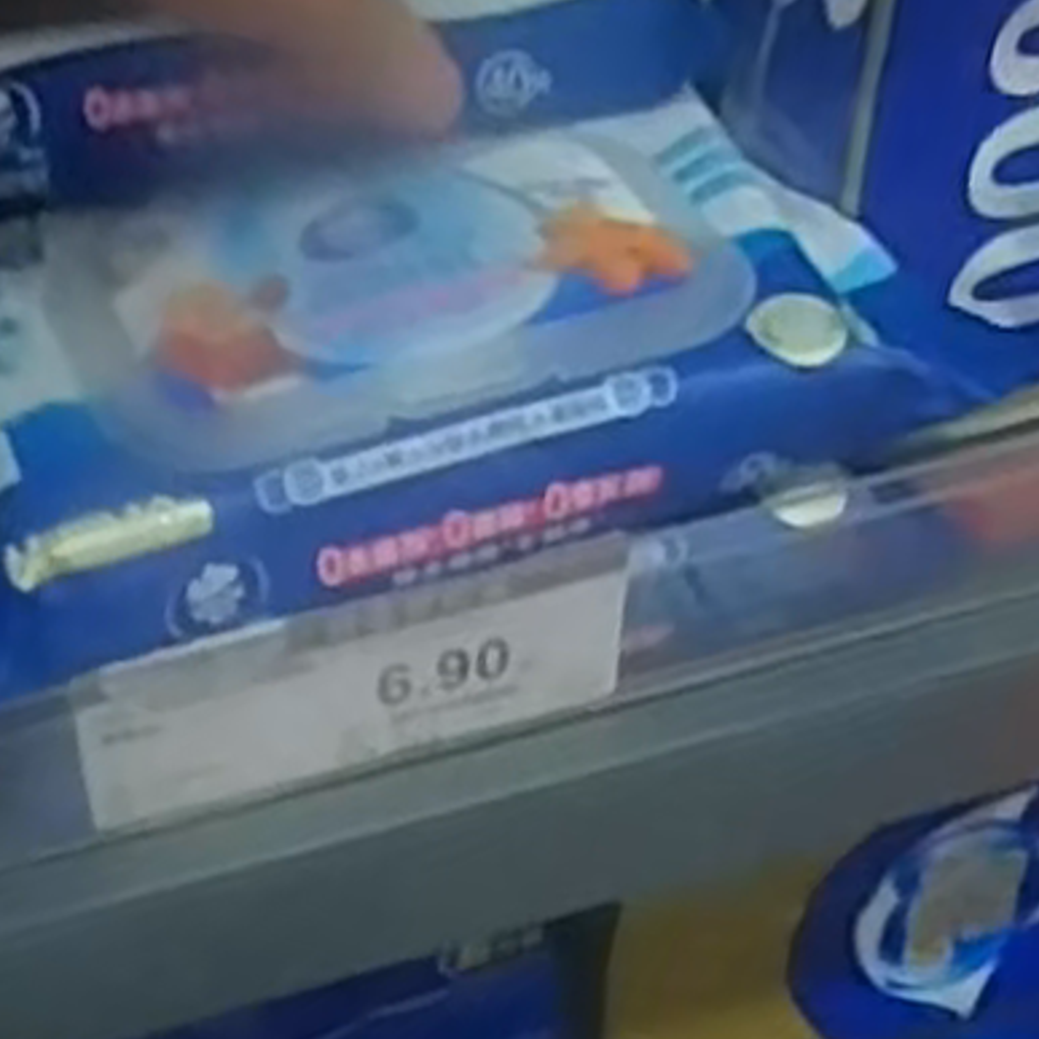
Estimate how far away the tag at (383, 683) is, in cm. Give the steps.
Opposite edges: (78, 763), (626, 614)
Physical size: about 10.0 cm
Size in the image = sqrt((626 - 78)^2 + (763 - 614)^2) = 568 px
Focal length: about 2000 px
Depth = focal length * physical size / size in the image = 2000 * 10.0 / 568 = 35.2 cm
